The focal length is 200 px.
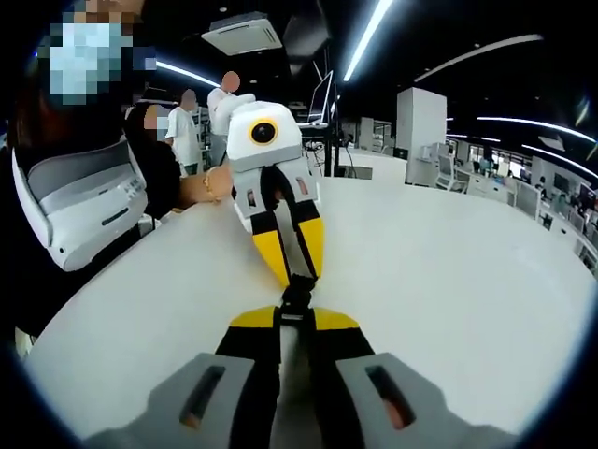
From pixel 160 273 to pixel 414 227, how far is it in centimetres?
33.8

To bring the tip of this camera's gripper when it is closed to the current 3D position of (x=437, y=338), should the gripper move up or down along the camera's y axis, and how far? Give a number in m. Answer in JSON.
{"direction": "down", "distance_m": 0.025}

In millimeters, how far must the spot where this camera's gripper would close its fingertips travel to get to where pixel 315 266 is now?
40

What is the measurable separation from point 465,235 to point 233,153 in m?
0.36

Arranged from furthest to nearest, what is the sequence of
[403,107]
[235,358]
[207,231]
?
[403,107] → [207,231] → [235,358]

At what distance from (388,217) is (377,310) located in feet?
0.69

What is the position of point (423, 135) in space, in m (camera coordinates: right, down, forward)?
(2.841, -2.028, 3.525)

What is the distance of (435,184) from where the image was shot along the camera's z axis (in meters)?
2.84

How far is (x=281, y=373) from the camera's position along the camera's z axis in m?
0.09

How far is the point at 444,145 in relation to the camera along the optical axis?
2.86 metres

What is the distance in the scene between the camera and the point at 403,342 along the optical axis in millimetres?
100

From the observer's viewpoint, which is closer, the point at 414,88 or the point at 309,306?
the point at 309,306

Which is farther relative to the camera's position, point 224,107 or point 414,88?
point 414,88

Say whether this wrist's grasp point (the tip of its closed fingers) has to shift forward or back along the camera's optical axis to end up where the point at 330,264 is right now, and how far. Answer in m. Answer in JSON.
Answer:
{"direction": "forward", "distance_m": 0.060}

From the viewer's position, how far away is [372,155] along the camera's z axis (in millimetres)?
1948

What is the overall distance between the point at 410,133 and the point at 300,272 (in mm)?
4796

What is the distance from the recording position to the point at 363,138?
5.01 meters

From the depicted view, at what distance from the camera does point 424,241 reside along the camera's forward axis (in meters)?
0.23

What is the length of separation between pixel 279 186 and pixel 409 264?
0.539ft

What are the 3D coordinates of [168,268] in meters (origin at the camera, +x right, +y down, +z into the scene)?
(-0.133, 0.046, 0.165)

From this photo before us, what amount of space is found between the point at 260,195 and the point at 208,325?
0.12m

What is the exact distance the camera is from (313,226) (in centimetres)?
17.4

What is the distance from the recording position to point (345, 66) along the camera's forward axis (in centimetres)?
322.3

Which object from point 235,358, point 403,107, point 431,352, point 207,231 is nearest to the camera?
point 235,358

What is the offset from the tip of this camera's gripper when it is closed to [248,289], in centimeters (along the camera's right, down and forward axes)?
(-5.3, -0.2, 2.4)

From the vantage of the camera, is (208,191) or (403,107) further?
(403,107)

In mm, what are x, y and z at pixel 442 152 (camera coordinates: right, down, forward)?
(2751, -1366, 2884)
